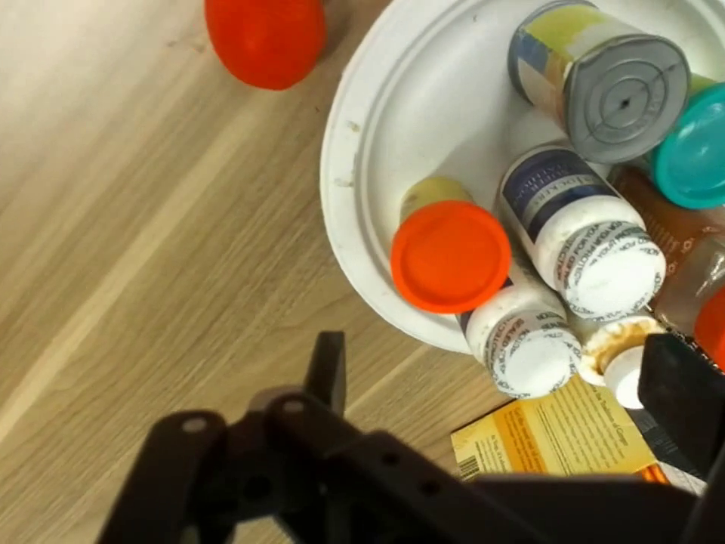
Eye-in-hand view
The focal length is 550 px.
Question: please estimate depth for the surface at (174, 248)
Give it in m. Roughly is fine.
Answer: 0.28 meters

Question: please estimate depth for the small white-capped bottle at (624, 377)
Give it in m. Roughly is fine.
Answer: 0.22 meters

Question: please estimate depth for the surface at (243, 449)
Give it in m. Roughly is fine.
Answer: 0.11 meters

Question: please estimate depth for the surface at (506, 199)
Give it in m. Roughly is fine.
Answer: 0.25 meters

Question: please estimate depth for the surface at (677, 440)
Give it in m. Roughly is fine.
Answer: 0.14 meters

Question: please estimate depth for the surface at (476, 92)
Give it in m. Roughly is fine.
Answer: 0.25 meters

